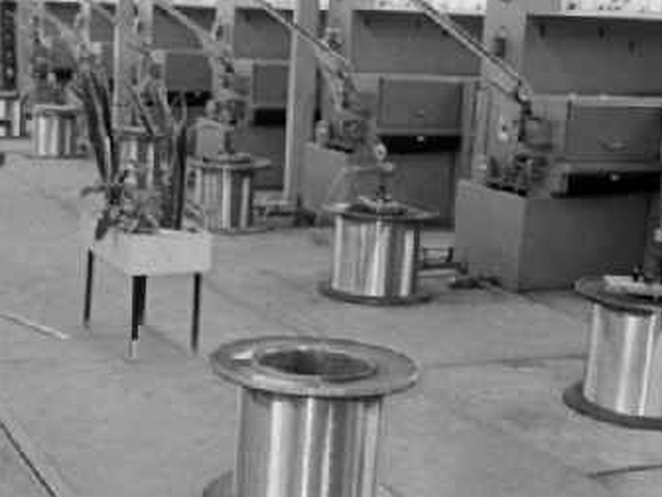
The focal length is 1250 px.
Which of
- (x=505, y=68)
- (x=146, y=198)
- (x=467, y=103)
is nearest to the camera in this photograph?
(x=146, y=198)

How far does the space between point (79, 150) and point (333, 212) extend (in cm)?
581

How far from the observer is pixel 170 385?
492 centimetres

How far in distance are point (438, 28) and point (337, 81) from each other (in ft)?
3.00

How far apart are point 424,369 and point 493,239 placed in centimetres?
186

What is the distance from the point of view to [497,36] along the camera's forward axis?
695 cm

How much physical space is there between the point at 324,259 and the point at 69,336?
7.95ft

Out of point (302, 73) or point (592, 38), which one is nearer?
point (592, 38)

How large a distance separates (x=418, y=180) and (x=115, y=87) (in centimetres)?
335

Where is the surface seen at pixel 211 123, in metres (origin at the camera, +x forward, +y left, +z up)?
(9.47, 0.91, 0.94)

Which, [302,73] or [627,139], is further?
[302,73]

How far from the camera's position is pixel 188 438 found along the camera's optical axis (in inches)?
170

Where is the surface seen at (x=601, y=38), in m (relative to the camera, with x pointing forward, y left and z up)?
(7.13, -1.47, 1.14)

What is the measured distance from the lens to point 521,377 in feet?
17.7

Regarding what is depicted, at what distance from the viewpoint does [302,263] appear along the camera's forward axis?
7.51 m

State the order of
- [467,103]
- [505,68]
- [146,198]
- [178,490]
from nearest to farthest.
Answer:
[178,490] → [146,198] → [505,68] → [467,103]

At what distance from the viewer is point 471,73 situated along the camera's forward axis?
29.3ft

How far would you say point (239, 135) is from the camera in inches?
382

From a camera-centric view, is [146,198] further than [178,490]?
Yes

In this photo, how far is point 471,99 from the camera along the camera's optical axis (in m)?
8.34

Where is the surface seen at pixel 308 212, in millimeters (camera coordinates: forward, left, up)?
(8638, 161, 248)

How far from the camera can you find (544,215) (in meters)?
6.91

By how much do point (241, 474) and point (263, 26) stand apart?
21.3ft
